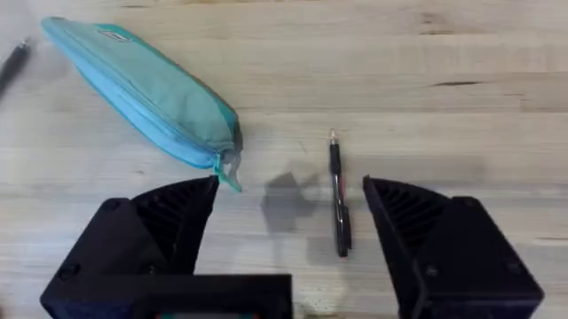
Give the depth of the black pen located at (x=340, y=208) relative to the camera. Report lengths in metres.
0.369 m
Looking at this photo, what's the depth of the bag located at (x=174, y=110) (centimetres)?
31.5 cm
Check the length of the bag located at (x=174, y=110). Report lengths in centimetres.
22.6 cm
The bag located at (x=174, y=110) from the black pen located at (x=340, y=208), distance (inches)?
8.1 in
